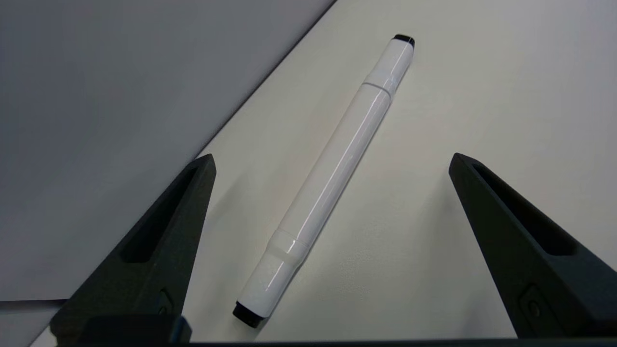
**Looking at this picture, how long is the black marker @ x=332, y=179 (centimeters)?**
15.8

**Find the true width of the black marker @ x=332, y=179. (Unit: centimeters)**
1.8

